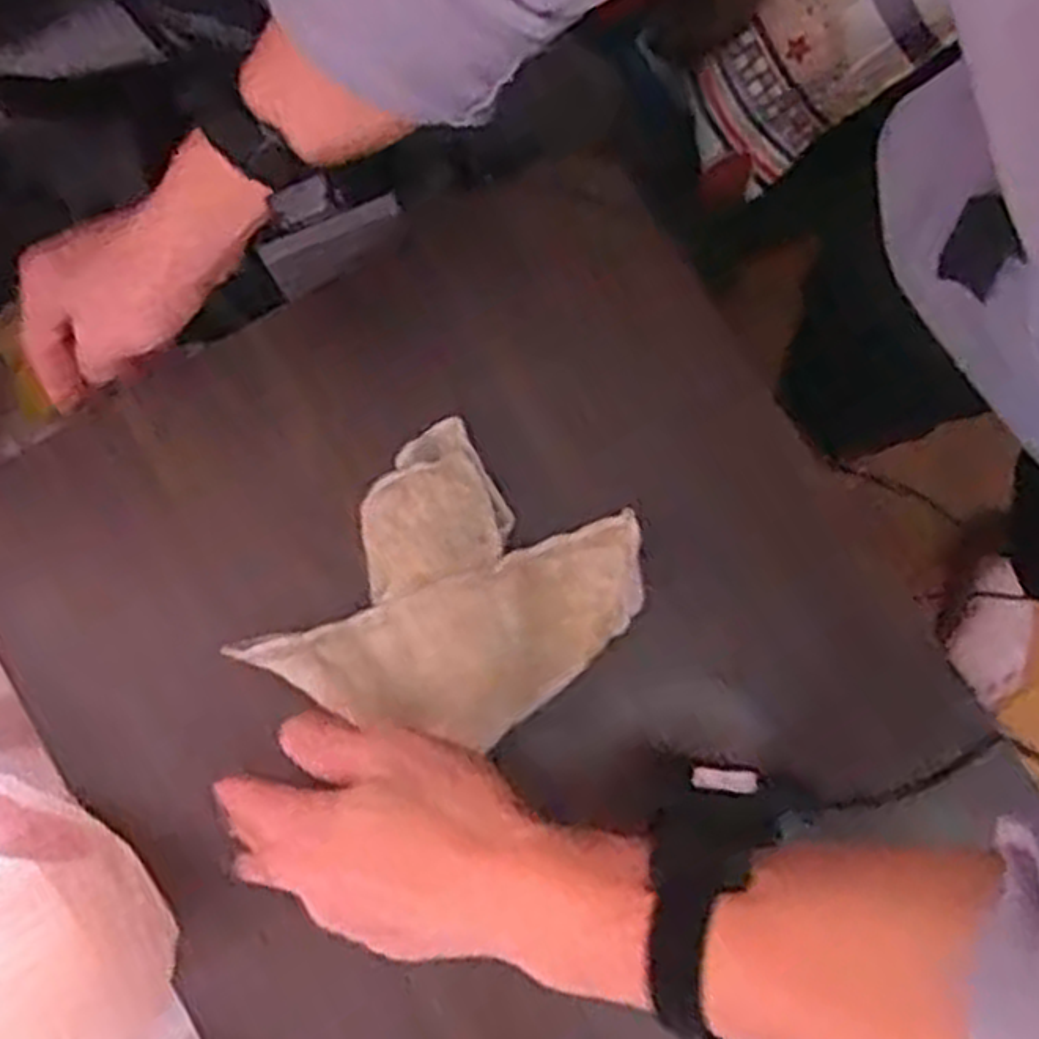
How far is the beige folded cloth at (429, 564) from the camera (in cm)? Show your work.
Edges: (462, 418), (242, 662)
Physical size: about 16.9 cm
Apparent size = sqrt((462 - 242)^2 + (662 - 418)^2) = 329 px
Focal length: about 1150 px
Distance from the camera = focal length * physical size / apparent size = 1150 * 16.9 / 329 = 59.1 cm
